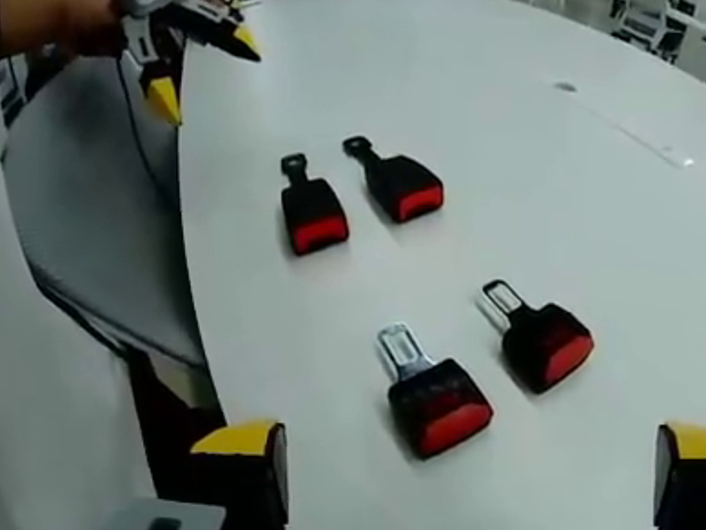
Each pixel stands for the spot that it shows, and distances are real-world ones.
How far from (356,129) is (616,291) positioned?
1.192ft

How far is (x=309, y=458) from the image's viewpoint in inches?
8.63

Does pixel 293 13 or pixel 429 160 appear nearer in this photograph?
pixel 429 160

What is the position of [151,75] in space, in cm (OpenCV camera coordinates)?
(-20.9, -17.7, 30.6)

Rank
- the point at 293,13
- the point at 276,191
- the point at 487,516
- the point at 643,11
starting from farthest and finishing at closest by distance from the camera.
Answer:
the point at 643,11, the point at 293,13, the point at 276,191, the point at 487,516

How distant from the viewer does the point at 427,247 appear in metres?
0.332

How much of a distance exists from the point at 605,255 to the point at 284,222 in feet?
1.024

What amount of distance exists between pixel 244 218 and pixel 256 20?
1086 mm

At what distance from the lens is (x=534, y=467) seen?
19.3 cm

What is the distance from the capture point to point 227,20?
31.7 centimetres

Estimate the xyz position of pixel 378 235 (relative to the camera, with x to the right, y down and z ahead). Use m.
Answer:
(0.023, -0.027, 0.348)

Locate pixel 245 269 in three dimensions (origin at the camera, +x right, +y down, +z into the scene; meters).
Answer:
(-0.097, 0.004, 0.337)

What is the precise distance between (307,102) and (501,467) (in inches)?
21.25

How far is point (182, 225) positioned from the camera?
15.55 inches

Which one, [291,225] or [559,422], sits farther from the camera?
[291,225]

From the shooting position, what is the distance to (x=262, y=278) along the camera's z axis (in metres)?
0.328

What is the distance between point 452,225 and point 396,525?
0.260 metres

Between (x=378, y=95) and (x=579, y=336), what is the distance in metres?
0.464

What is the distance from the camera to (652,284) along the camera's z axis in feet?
0.897

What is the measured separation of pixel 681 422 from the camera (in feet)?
0.604

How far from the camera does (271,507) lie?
0.247 feet

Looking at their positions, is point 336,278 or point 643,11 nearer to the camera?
point 336,278

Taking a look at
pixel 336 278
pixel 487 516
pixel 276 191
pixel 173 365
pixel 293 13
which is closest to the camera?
pixel 487 516
